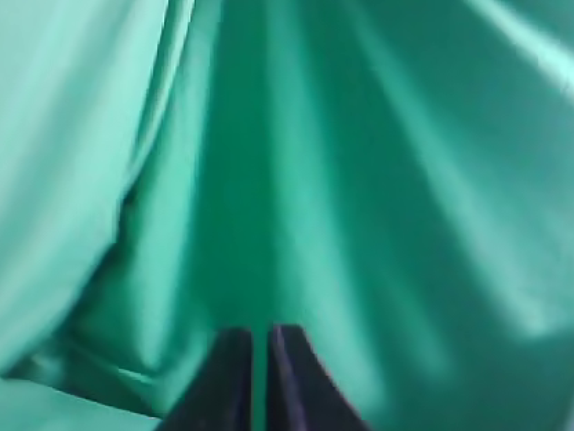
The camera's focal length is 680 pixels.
The depth of the green backdrop at <389, 167> is 76.4 cm.
Of the spot at pixel <239, 213> and the spot at pixel <344, 405>, the one farther from the camera is the spot at pixel <239, 213>.
From the viewpoint of this photo, the spot at pixel <123, 96> is 70.3 cm away.
The spot at pixel <411, 192> appears at a camera distance of 75.9 cm.
In the depth comparison of the spot at pixel <175, 310> and the spot at pixel <159, 10>, the closer one is the spot at pixel <159, 10>.
